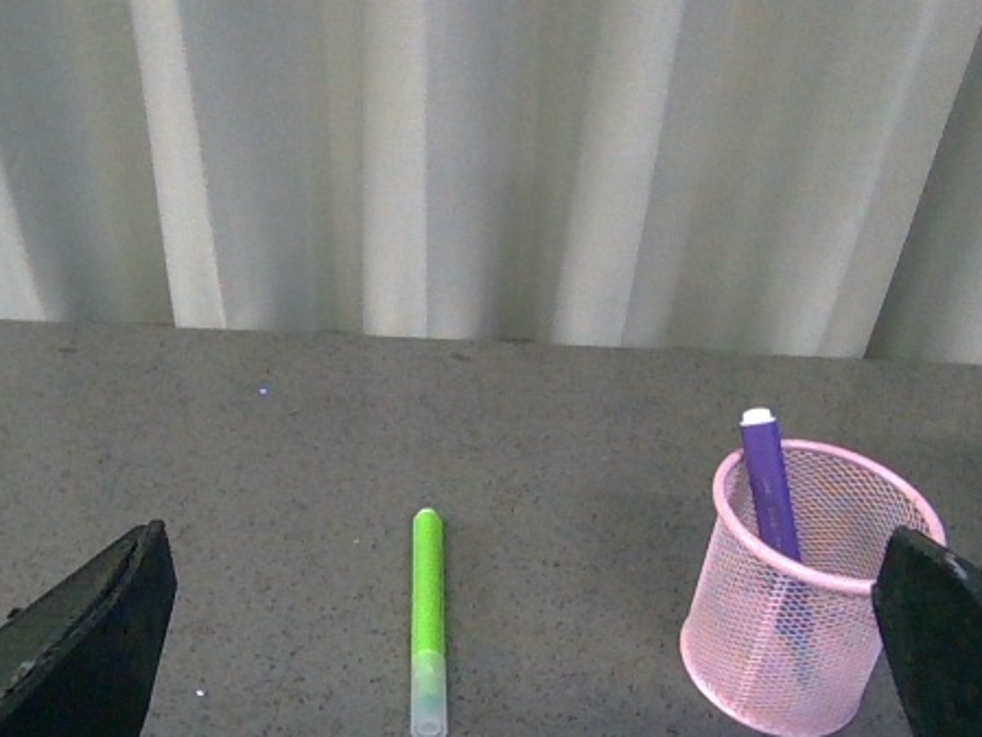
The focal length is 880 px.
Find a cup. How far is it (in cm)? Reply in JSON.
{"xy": [803, 598], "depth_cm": 33.3}
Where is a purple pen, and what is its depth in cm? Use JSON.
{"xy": [768, 480], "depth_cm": 37.1}
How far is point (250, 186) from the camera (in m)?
0.611
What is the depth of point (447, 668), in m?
0.398
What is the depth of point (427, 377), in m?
0.620
